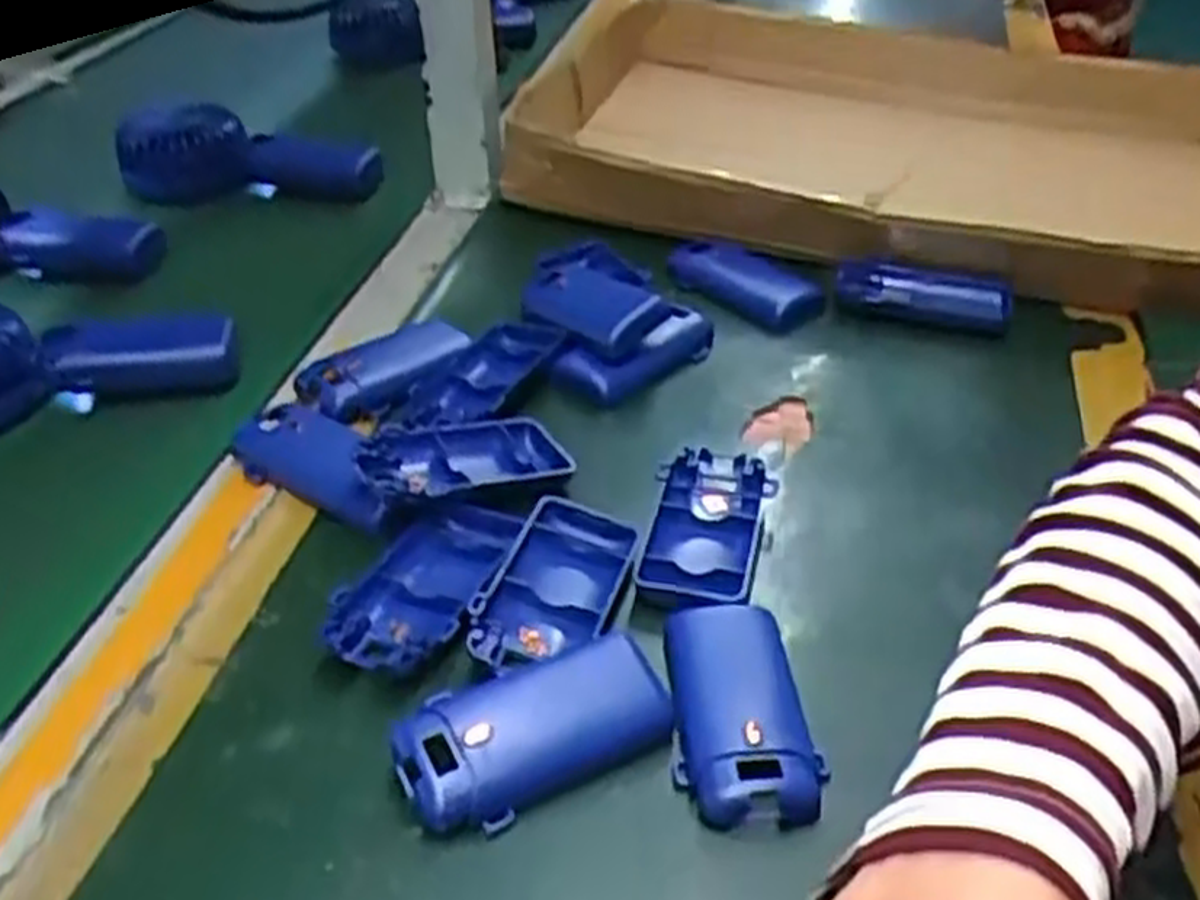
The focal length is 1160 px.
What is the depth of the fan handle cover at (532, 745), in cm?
39.6
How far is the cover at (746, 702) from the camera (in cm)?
40.6
